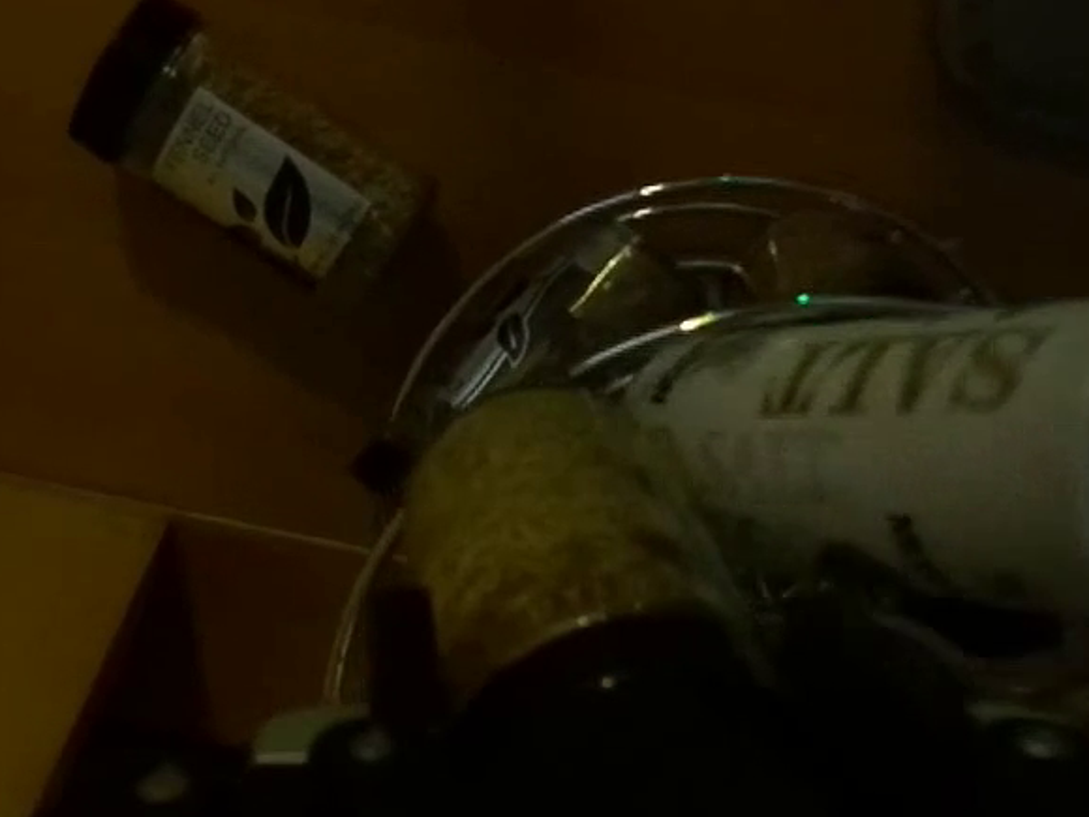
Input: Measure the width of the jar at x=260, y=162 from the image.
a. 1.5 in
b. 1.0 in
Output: a
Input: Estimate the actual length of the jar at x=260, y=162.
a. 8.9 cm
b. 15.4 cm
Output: a
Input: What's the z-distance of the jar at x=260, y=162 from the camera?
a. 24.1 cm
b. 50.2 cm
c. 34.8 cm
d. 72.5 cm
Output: c
